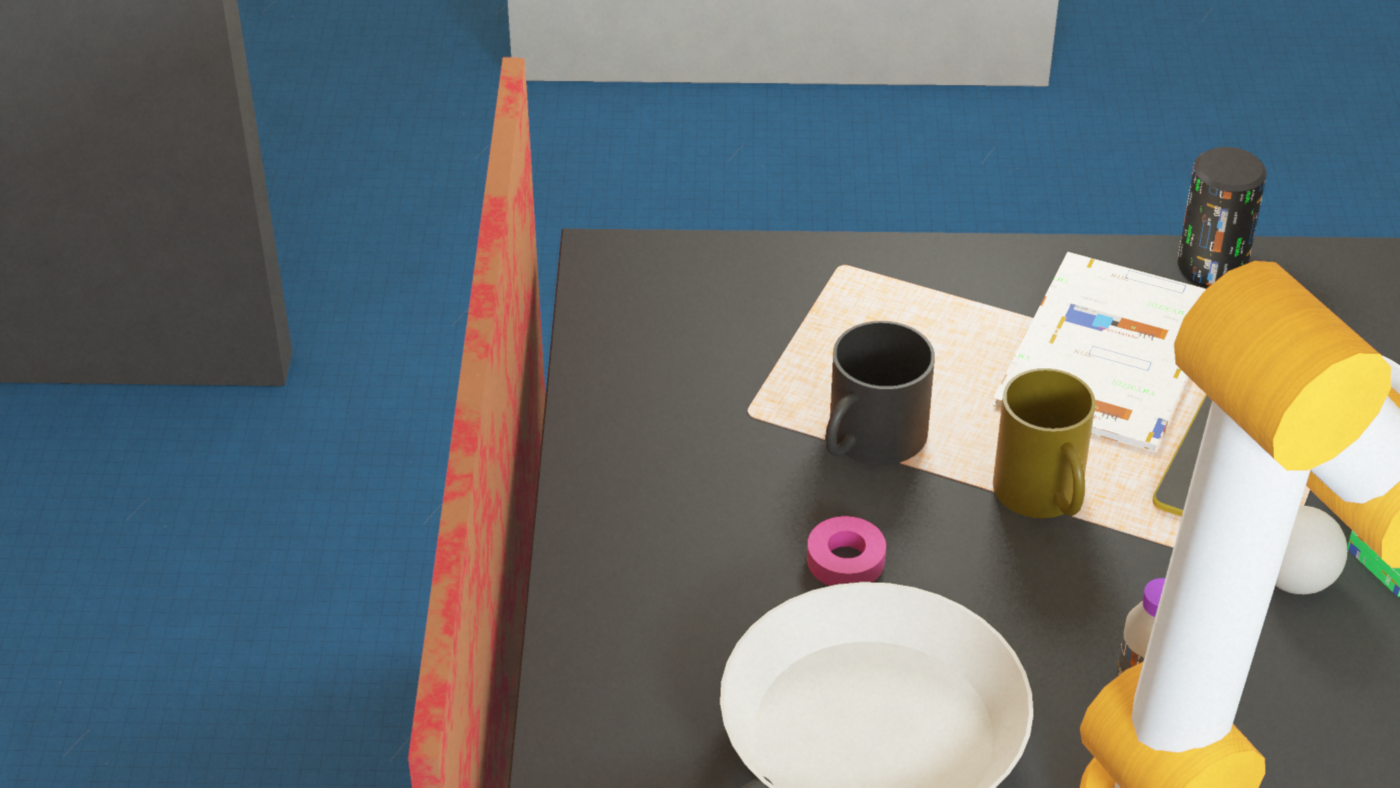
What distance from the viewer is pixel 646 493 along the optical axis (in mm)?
2074

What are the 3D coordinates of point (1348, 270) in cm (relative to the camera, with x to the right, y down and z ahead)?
(61.7, -11.8, 229.0)

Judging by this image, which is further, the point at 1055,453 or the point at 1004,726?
the point at 1055,453

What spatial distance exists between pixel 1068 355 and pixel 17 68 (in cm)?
128.4

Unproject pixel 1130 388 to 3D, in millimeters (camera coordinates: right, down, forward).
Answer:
(385, -5, 2155)

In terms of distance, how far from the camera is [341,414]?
3034 mm

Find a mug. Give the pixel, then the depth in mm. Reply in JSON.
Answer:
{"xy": [879, 410], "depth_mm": 2052}

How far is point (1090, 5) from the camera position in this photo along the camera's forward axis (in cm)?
369.8

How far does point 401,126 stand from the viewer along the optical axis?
347.4 cm

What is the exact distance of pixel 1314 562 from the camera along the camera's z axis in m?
1.938

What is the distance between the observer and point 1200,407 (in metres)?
2.138

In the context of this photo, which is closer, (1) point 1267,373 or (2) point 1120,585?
(1) point 1267,373

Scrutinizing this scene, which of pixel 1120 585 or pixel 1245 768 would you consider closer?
pixel 1245 768

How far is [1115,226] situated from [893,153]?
33.8 cm

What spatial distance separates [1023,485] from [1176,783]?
1.289 feet

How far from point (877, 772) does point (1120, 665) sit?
209mm

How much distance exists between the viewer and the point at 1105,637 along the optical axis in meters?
1.954

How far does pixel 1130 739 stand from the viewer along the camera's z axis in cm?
172.9
